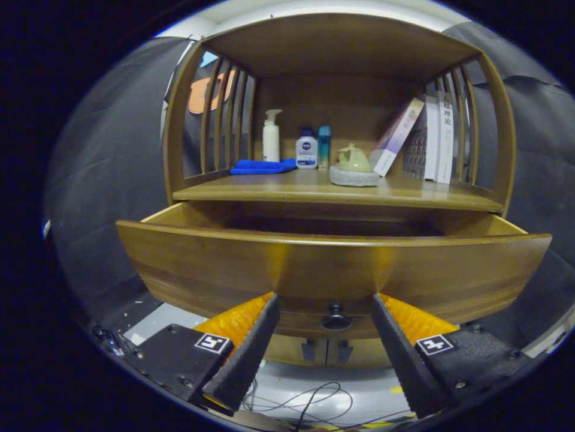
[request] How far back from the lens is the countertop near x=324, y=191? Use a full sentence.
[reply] The camera is separated from the countertop near x=324, y=191 by 9.2 in.
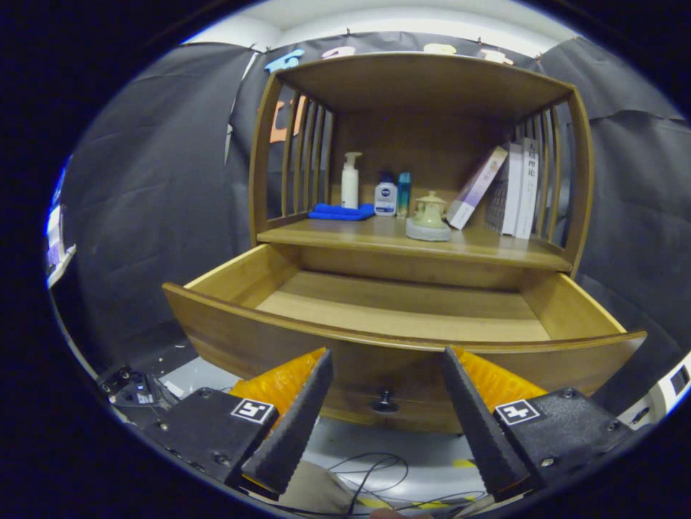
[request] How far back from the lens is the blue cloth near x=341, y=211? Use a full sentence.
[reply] The camera is separated from the blue cloth near x=341, y=211 by 21.6 in.
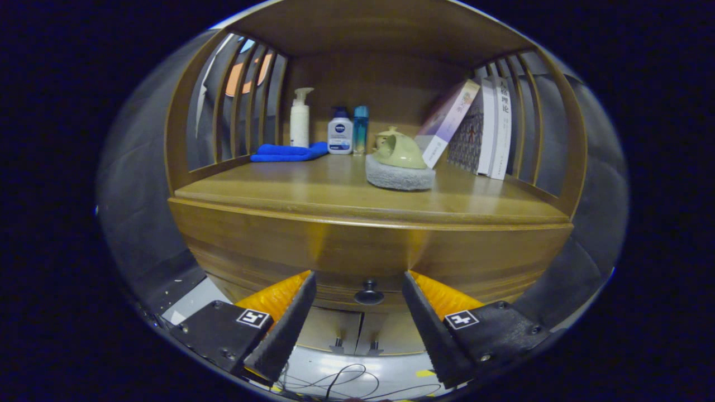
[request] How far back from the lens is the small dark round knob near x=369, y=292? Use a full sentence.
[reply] The camera is separated from the small dark round knob near x=369, y=292 by 5.5 in.
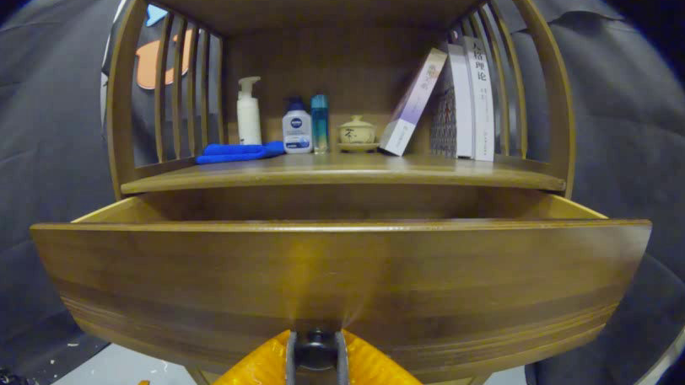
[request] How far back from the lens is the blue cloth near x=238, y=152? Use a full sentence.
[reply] The camera is separated from the blue cloth near x=238, y=152 by 18.0 in.
